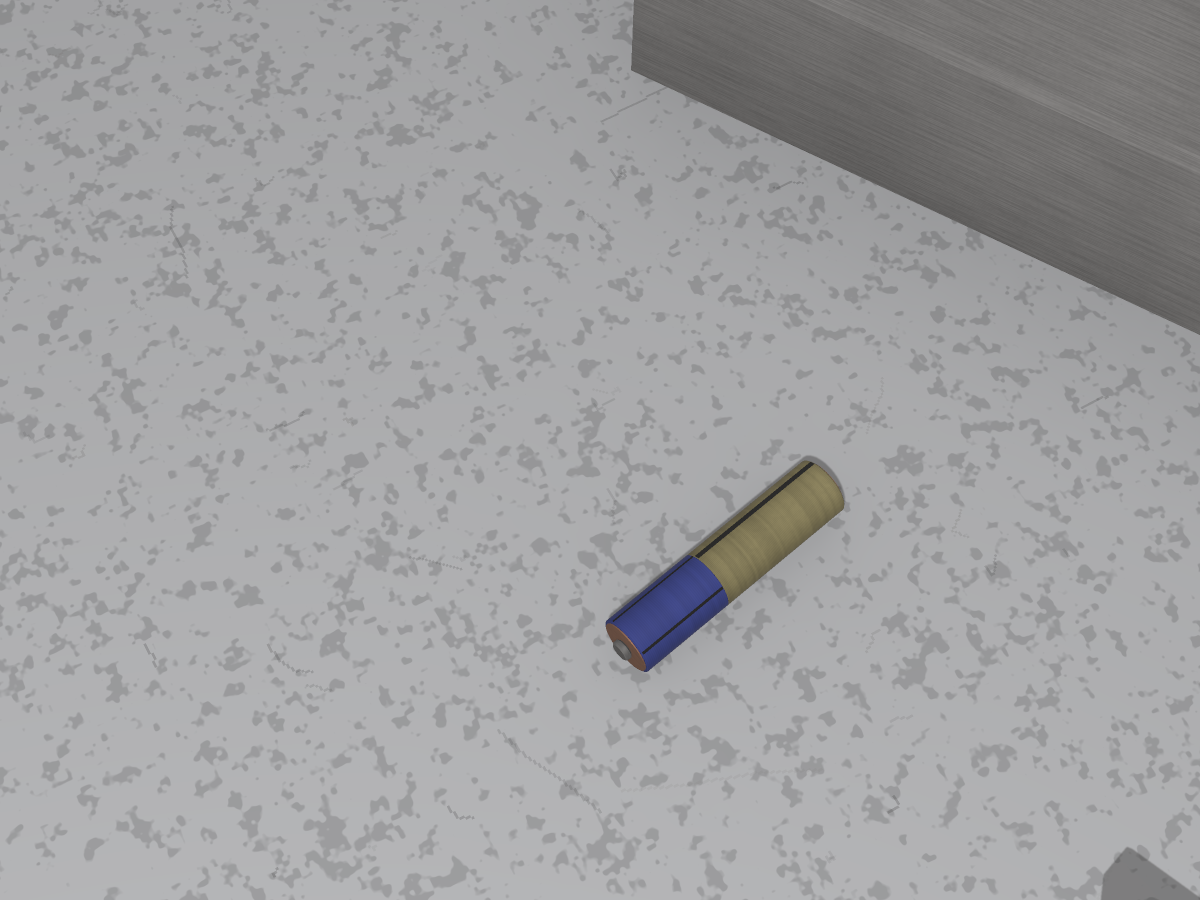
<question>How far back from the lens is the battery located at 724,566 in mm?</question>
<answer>317 mm</answer>
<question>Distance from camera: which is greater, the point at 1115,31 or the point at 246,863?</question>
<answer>the point at 1115,31</answer>
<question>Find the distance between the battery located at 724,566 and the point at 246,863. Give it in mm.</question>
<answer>88 mm</answer>
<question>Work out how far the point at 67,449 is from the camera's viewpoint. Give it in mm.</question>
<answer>336 mm</answer>
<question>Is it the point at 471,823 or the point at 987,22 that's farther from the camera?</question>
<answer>the point at 987,22</answer>
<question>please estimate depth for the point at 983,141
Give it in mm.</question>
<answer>335 mm</answer>
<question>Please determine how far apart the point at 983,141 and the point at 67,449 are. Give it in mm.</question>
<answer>164 mm</answer>
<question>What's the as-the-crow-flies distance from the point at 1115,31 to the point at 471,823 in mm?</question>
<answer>192 mm</answer>
